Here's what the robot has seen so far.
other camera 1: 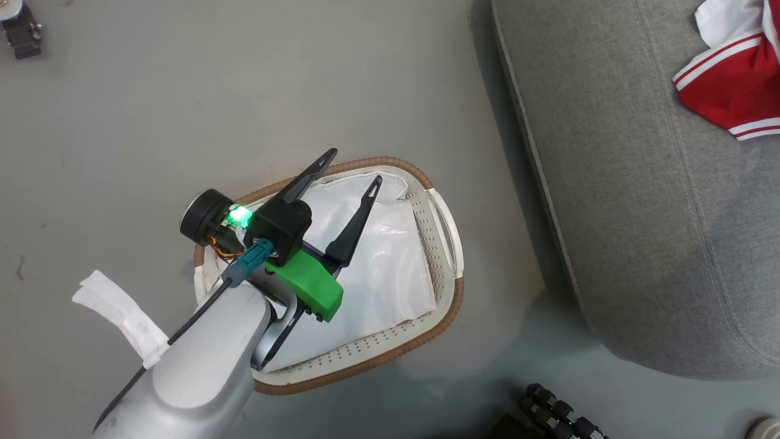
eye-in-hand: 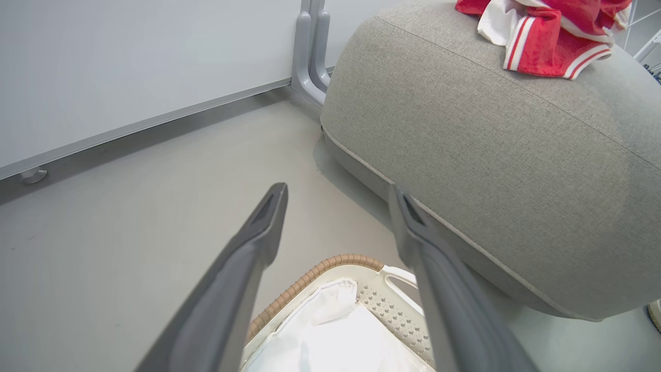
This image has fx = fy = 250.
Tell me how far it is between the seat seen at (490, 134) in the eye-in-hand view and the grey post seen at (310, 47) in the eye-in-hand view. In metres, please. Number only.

0.481

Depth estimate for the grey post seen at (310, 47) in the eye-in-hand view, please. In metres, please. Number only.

0.613

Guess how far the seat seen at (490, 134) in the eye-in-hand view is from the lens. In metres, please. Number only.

0.291

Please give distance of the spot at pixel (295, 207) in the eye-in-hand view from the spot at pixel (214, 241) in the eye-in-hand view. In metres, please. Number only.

0.143

